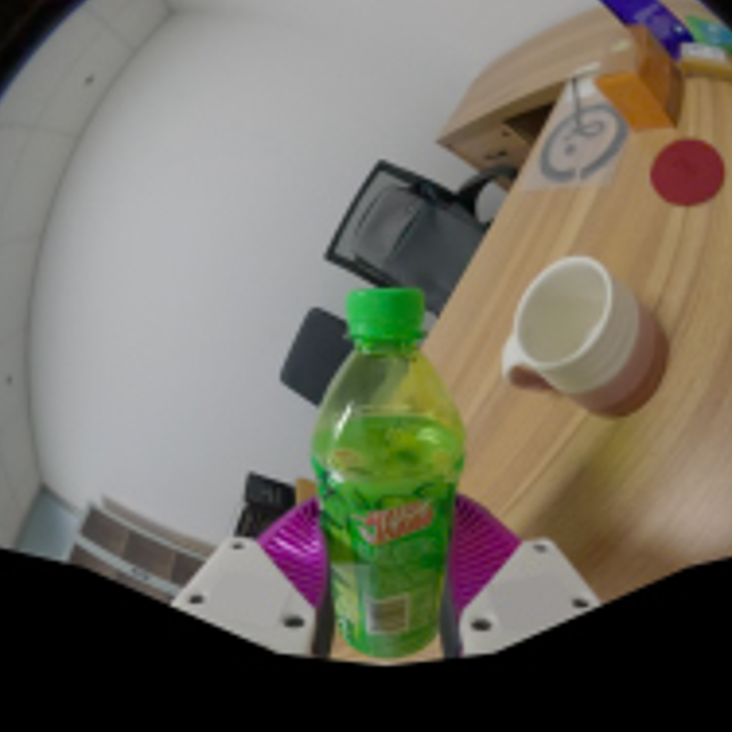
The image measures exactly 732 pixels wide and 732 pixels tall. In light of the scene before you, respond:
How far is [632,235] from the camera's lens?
199mm

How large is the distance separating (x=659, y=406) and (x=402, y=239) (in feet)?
2.975

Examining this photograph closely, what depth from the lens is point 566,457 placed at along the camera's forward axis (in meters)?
0.206

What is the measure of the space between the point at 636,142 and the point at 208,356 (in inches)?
67.96

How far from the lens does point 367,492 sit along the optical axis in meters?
0.097

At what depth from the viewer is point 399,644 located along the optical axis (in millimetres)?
114

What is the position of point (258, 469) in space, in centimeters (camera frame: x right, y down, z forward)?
(-62.4, 59.6, 184.1)

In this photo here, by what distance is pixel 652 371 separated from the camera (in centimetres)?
14.9

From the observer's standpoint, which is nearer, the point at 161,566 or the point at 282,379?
the point at 282,379

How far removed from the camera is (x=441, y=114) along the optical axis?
125.0 centimetres

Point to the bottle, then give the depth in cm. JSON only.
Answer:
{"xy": [383, 469], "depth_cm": 9.7}

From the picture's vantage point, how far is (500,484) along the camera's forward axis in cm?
25.6

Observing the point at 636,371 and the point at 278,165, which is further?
the point at 278,165

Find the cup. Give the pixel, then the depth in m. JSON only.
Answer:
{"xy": [574, 329], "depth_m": 0.202}

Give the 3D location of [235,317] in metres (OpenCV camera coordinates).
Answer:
(-0.614, -0.224, 1.505)

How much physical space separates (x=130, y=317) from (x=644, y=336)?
1873mm

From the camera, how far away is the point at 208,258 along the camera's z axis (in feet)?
4.535

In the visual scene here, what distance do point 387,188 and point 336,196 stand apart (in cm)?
51.5

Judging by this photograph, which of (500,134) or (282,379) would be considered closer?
(500,134)
